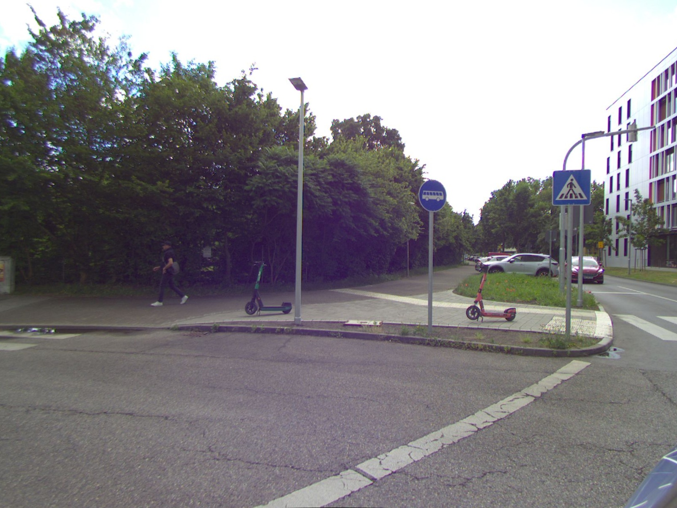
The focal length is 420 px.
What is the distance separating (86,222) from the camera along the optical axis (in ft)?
47.9

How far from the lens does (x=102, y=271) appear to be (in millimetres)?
17240

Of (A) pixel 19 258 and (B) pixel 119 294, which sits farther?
(A) pixel 19 258

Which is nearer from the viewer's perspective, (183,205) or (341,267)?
(183,205)

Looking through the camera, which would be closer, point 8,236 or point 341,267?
point 8,236

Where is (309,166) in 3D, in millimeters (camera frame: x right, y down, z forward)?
(-998, -2941, 14640)

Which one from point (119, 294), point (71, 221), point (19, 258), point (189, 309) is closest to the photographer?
point (189, 309)

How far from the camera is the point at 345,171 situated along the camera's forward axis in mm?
15774

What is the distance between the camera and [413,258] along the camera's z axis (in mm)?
32808

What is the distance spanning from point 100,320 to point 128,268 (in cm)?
681

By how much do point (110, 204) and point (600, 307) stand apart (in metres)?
16.3

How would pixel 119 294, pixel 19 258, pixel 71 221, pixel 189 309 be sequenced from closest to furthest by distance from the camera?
pixel 189 309 < pixel 119 294 < pixel 19 258 < pixel 71 221

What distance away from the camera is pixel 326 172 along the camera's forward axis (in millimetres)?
15055

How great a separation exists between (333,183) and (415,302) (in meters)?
5.84

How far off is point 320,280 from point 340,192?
3625 mm

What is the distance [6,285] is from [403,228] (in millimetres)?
13877

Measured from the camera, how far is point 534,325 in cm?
855

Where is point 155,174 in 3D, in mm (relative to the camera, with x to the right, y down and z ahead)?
(-6190, -2586, 14182)

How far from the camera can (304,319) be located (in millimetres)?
9550

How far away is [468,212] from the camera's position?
204 ft

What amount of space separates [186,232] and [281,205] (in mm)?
3625

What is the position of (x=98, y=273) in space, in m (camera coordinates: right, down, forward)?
(-8.89, 0.70, 15.56)

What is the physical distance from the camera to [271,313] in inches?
414
